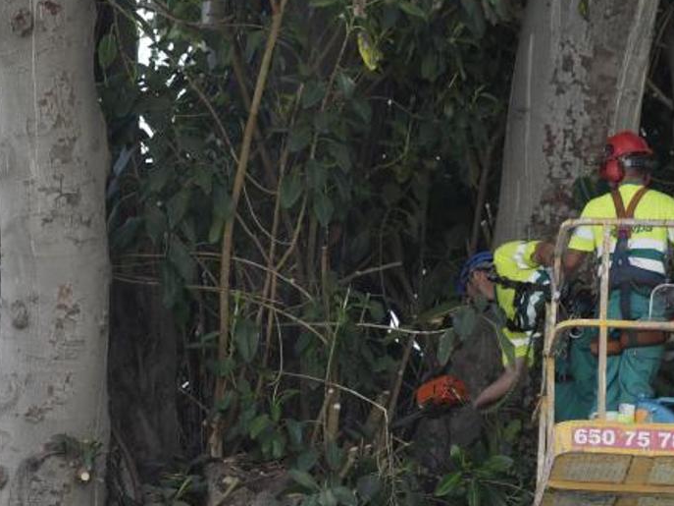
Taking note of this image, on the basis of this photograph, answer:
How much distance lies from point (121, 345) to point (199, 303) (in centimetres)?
34

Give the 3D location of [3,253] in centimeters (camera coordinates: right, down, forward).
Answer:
(-112, 0, 1482)

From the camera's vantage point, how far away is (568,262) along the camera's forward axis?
15.1 metres

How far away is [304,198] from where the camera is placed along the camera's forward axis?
16.2 m

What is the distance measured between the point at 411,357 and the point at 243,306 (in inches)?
46.6

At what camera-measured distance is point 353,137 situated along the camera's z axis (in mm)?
17088

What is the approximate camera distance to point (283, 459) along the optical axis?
52.1 feet

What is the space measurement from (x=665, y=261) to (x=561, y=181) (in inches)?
59.5

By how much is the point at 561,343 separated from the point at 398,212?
261cm

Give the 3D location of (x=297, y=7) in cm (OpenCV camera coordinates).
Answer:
(-15, -94, 1681)

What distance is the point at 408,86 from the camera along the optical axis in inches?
689

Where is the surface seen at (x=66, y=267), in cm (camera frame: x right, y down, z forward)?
(-90, 5, 1469)

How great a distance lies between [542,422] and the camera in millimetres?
14669

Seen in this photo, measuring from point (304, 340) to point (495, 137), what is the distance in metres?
1.83

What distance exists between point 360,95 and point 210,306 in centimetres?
98

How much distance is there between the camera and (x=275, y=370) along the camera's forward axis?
16430mm

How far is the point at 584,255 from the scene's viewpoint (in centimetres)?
1516

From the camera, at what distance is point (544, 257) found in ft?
51.4
